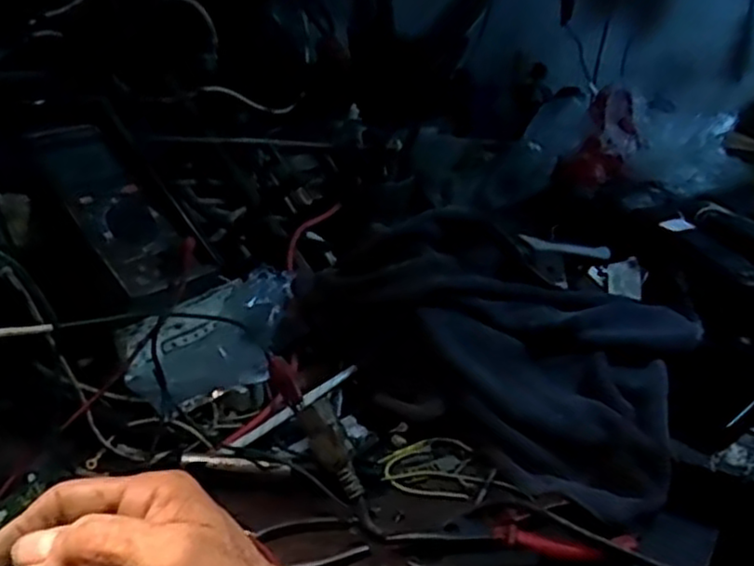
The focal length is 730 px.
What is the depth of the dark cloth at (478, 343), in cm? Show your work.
Opposite edges: (297, 280), (669, 461)
Actual span: about 32.8 cm
Span in pixels = sqrt((669 - 297)^2 + (461 - 280)^2) = 414 px
Distance from the camera = focal length * actual span / span in pixels = 730 * 32.8 / 414 = 57.8 cm
